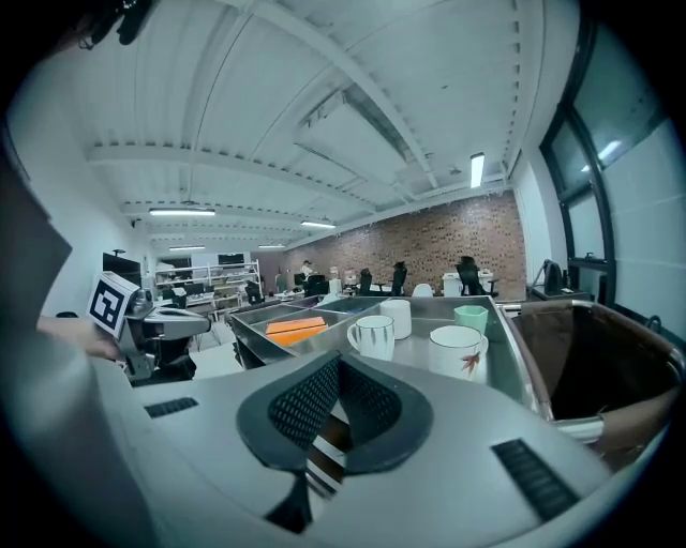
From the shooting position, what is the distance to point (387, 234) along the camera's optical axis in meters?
4.22

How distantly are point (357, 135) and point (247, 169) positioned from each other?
152.9 centimetres

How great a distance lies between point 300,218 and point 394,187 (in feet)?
8.89

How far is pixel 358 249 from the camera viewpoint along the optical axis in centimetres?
487.0

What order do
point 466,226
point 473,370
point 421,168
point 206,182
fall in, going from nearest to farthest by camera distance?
1. point 473,370
2. point 206,182
3. point 421,168
4. point 466,226

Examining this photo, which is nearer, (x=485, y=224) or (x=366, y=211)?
(x=485, y=224)

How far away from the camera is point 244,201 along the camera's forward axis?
3013 mm

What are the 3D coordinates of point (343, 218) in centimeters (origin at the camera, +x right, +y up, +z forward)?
(15.2, 173.6, 492.0)

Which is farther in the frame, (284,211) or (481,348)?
(284,211)

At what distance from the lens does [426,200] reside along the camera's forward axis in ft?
10.84

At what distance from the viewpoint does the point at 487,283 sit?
2.20 m

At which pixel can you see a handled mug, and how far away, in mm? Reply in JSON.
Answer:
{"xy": [374, 337], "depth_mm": 307}

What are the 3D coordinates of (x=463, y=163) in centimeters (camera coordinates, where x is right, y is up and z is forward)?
(226.9, 202.0, 216.1)

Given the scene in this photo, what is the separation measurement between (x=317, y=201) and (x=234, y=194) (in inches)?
70.68

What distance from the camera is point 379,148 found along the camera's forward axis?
163.8 cm

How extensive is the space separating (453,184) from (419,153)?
164.1cm

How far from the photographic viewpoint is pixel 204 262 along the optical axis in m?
4.46

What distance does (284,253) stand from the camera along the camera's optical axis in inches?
222.66
